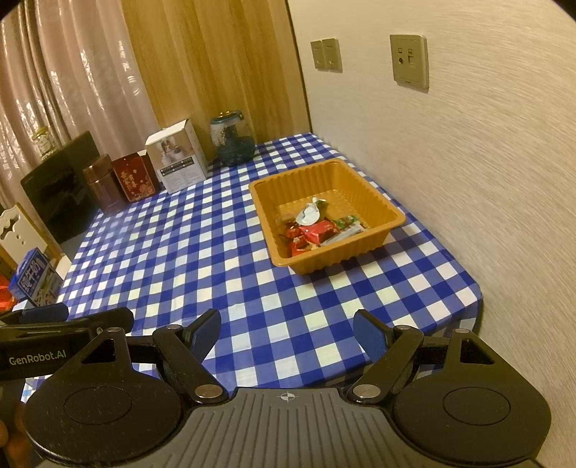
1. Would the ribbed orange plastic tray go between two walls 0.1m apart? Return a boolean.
False
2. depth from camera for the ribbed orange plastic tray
~0.418m
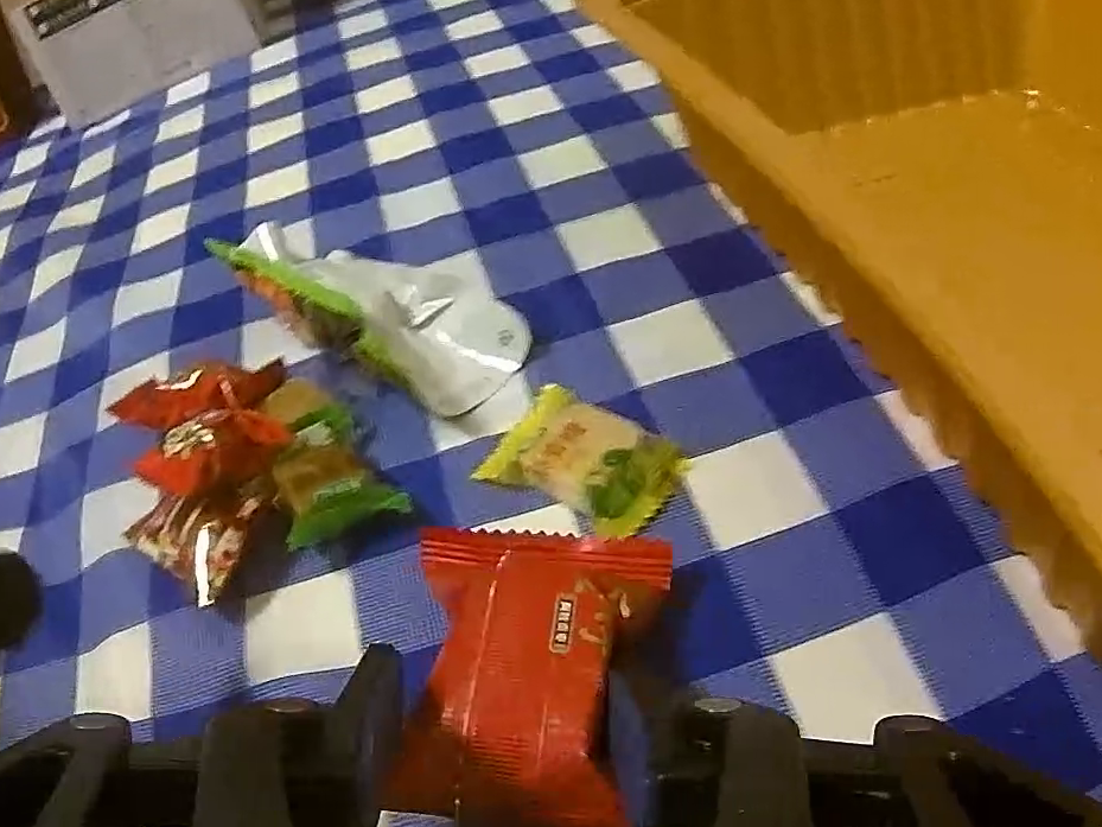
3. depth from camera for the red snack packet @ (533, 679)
~0.128m
